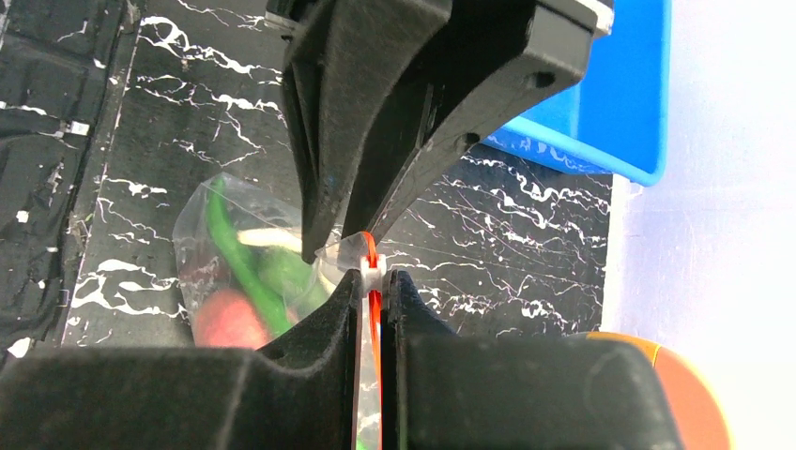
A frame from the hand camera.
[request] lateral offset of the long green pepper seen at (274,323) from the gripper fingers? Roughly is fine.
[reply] Roughly 7 centimetres to the left.
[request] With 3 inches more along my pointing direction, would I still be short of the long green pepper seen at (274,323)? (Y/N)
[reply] N
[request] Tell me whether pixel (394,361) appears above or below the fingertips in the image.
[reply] Pixel (394,361) appears below the fingertips in the image.
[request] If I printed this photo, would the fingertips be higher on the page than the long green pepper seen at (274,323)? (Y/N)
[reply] Y.
